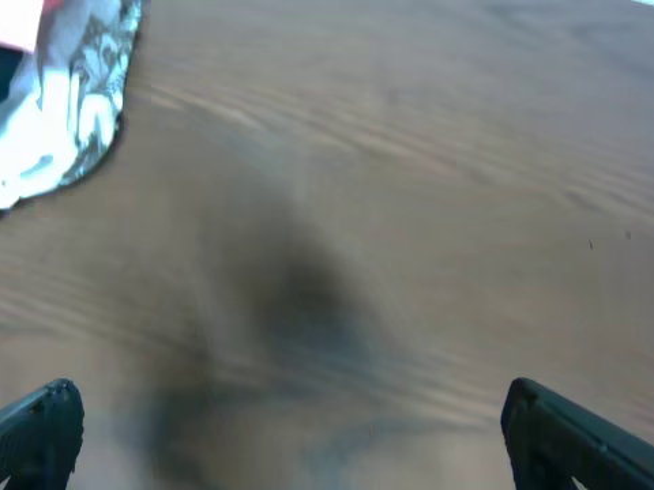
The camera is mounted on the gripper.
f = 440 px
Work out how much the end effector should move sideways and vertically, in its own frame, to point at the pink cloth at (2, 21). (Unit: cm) 13.0 cm left, then 7.7 cm up
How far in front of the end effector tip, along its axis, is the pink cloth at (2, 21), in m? Roughly 0.155 m
